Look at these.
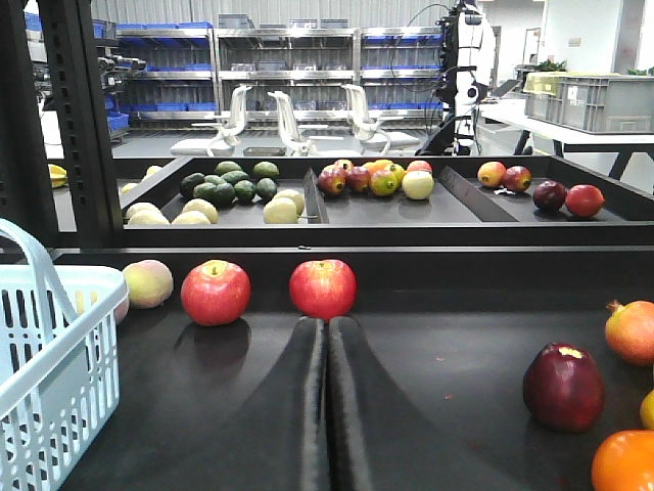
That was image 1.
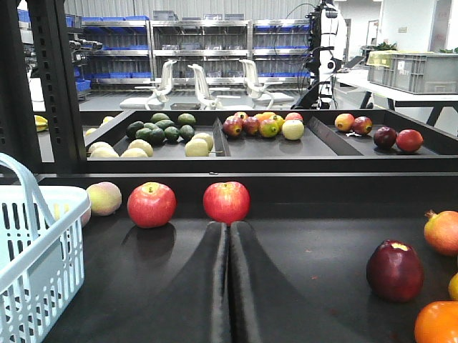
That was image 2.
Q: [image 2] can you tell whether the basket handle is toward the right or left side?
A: left
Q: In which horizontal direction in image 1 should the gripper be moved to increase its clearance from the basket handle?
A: right
